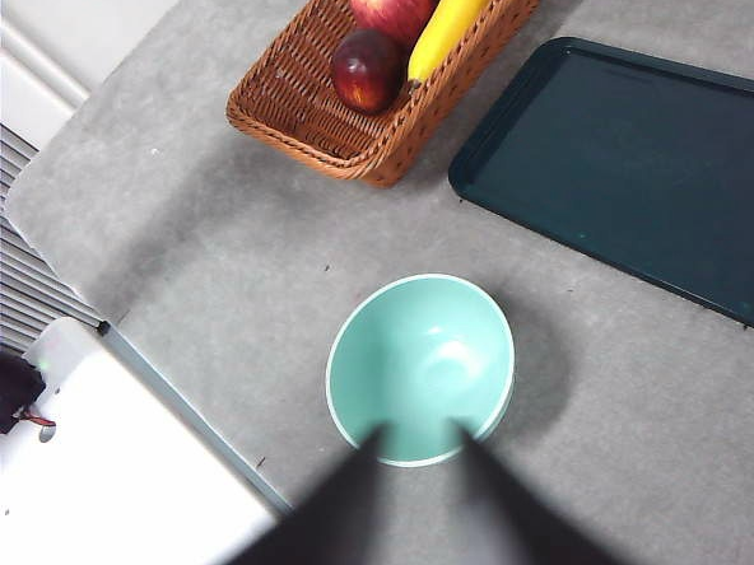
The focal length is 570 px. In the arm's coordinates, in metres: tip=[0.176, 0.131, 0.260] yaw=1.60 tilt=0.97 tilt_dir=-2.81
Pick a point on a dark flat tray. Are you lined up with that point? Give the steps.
Dark flat tray: pixel (650, 168)
Spot straight below the gripper: (587, 562)
Offset right in the picture ≈ 0.079 m
Offset up in the picture ≈ 0.246 m
Picture right, in the arm's axes = (cos(yaw), sin(yaw)) = (cos(1.60), sin(1.60)) = (-0.029, 1.000)
Picture up, in the arm's axes = (-sin(yaw), cos(yaw)) = (-1.000, -0.029)
Move = offset right × picture right + offset up × picture up = 0.079 × (-0.029, 1.000) + 0.246 × (-1.000, -0.029) = (-0.248, 0.072) m
Target = tip + move = (0.176, 0.131) + (-0.248, 0.072) = (-0.072, 0.203) m
Distance to move = √((-0.248)² + 0.072²) = 0.258 m
Lined up (within 0.02 m)? 0.258 ≥ 0.02, so no
